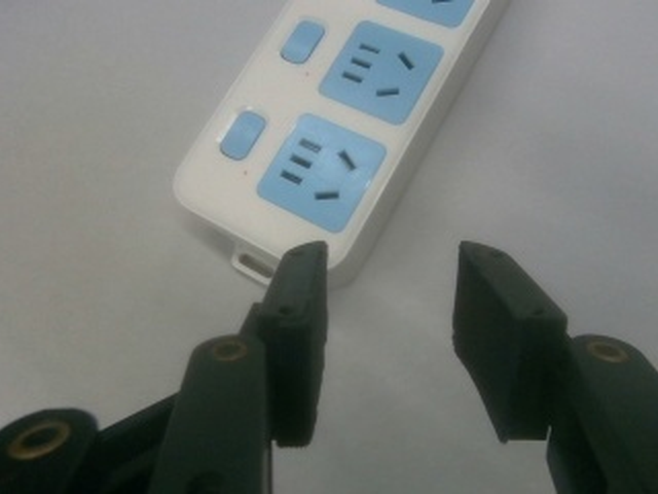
Q: Quick one: depth of the strip near (330, 155)? Reply in plain English.
A: 150 millimeters or so.
Q: ok so the surface at (332, 443) and the surface at (307, 315), which one is further away from the camera in this shot
Reply in plain English.
A: The surface at (332, 443) lies farther out.
Q: Any idea how far the surface at (521, 379) is from the surface at (25, 245)? Reply in plain English.
A: Looks like 209 millimeters.
